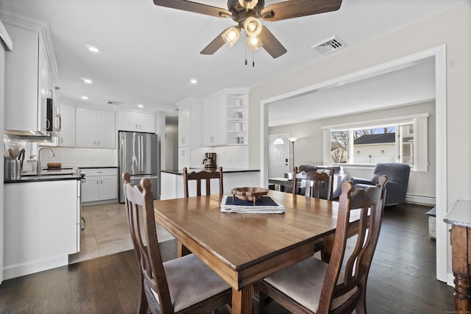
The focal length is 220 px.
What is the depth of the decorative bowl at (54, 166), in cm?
412.9
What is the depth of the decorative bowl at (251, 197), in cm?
155.2
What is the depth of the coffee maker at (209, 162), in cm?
491.8
